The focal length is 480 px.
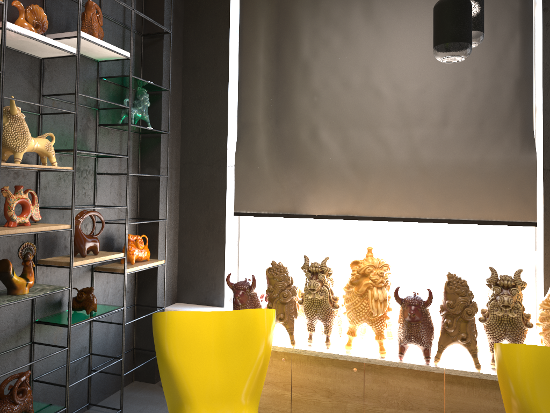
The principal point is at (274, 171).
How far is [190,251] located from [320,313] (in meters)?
1.42

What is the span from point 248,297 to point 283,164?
3.64 ft

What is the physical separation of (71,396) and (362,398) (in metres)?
1.87

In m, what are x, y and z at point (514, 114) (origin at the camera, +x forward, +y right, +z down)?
(3.20, 1.61, -0.39)

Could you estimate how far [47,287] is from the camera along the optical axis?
8.82 feet

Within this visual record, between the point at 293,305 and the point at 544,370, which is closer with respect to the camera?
the point at 544,370

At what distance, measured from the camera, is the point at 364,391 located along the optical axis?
2.87 m

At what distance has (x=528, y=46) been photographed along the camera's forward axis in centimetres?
320

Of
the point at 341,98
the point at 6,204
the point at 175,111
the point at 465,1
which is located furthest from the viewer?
the point at 175,111

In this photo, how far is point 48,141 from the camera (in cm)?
264

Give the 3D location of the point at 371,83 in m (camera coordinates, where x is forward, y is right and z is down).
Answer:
(3.52, 0.71, -0.66)

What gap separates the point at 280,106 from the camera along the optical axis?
12.2ft

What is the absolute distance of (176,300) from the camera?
13.0 feet

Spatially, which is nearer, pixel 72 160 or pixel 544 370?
pixel 544 370

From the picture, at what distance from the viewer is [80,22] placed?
278 centimetres

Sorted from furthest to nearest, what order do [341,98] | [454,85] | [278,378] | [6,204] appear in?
[341,98] > [454,85] > [278,378] > [6,204]

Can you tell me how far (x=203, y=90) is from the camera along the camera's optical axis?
398 cm

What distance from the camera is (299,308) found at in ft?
10.7

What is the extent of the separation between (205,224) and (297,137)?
1.06m

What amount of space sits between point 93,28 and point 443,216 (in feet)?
8.61

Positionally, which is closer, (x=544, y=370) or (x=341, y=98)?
(x=544, y=370)

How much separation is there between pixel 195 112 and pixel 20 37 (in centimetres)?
167

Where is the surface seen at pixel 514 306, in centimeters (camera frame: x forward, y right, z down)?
(258, 130, 73)
